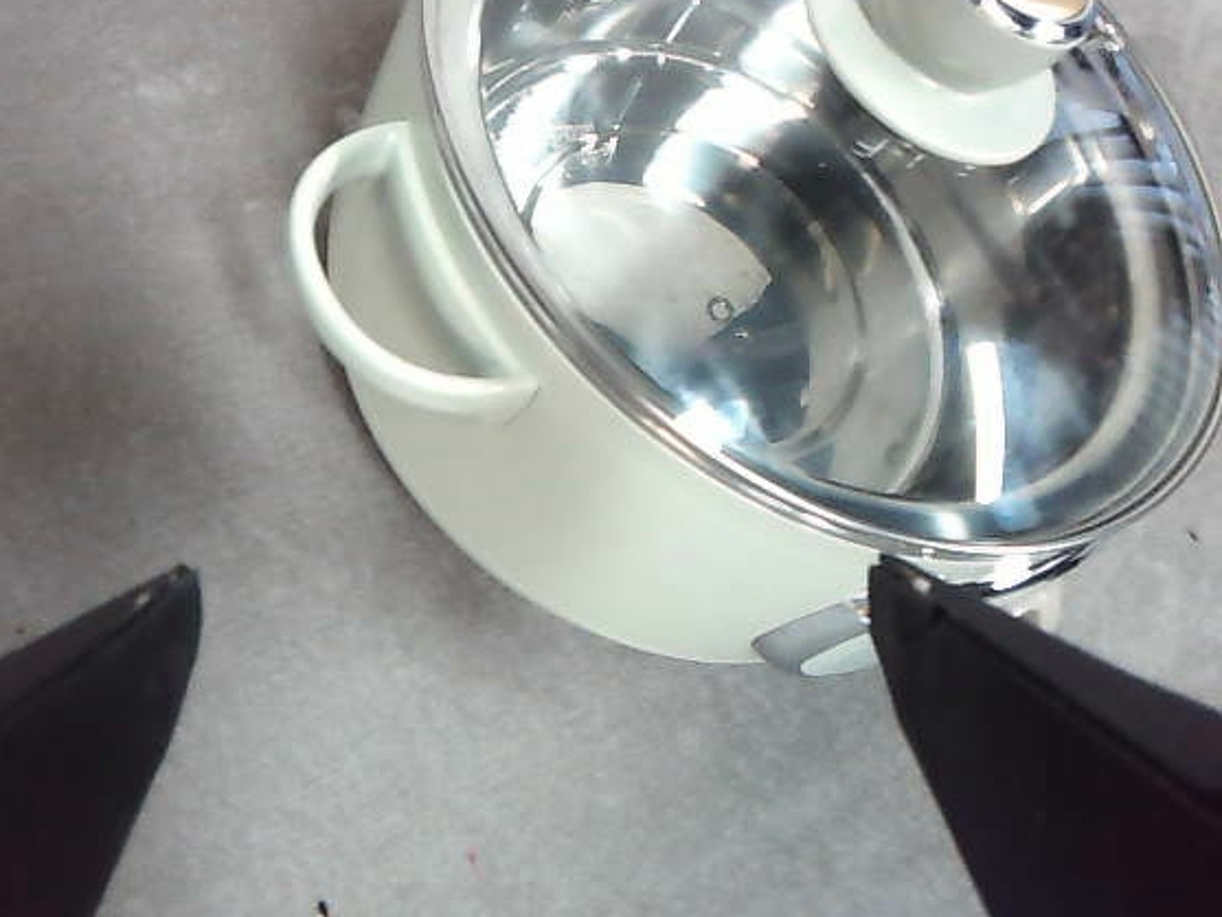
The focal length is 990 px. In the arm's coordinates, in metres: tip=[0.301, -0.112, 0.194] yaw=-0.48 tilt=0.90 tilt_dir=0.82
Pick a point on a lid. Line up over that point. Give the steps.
Lid: at (894, 264)
Going straight down, the gripper lands at: (340, 777)
Offset right in the image ~ 0.184 m
Offset up in the image ~ 0.181 m
Image right, in the arm's axes = (cos(yaw), sin(yaw)) = (cos(-0.48), sin(-0.48)) = (0.887, -0.462)
Image up, in the arm's axes = (-sin(yaw), cos(yaw)) = (0.462, 0.887)
Move = offset right * image right + offset up * image up = 0.184 * (0.887, -0.462) + 0.181 * (0.462, 0.887) = (0.247, 0.076) m
Target = tip + move = (0.301, -0.112) + (0.247, 0.076) = (0.548, -0.036) m
Distance to move = sqrt(0.247**2 + 0.076**2) = 0.258 m
Lined up before moving (within 0.02 m)? 0.258 >= 0.02, so no
